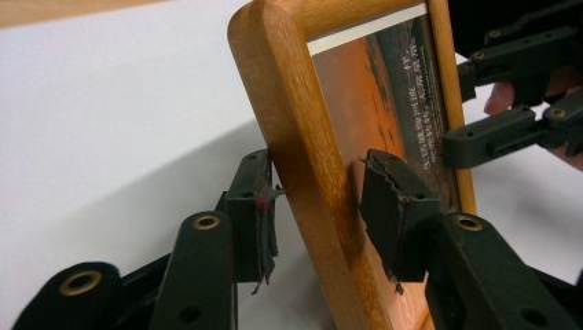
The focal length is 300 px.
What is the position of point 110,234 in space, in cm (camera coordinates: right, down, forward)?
(-9.8, 3.8, 16.1)

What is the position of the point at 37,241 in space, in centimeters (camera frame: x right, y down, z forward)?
(-12.9, 3.9, 15.1)

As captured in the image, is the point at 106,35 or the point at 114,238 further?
the point at 106,35

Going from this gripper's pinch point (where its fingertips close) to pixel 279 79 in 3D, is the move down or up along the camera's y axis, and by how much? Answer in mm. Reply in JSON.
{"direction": "up", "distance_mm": 31}

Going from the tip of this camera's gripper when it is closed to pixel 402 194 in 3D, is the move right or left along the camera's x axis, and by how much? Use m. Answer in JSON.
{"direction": "right", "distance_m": 0.018}

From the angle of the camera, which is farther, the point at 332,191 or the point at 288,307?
the point at 288,307

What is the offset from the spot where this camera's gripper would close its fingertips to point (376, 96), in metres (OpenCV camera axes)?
(0.024, -0.035, 0.006)

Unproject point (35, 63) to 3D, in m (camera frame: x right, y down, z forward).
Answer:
(-0.196, -0.078, 0.227)

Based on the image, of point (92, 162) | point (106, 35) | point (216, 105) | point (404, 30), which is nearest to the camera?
point (404, 30)

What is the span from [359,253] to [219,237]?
0.051m

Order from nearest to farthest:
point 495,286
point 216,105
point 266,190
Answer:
point 495,286 < point 266,190 < point 216,105

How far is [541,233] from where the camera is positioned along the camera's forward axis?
0.238 m

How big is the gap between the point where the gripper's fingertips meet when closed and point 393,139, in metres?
0.044

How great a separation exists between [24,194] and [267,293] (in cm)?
14.5

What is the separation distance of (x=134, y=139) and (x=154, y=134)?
0.045 feet

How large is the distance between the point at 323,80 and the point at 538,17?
166mm

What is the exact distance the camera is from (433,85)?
162 mm

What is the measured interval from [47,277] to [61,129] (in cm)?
10.0

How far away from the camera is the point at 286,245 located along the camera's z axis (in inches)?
7.15

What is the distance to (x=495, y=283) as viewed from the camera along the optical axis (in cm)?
5.4

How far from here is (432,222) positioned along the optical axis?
74mm

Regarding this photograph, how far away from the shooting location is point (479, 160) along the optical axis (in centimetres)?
15.1

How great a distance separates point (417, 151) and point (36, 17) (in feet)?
1.217

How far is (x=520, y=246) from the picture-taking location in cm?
22.4

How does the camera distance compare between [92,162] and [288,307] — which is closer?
[288,307]

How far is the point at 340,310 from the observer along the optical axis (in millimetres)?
109

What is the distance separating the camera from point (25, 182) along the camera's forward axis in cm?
16.8
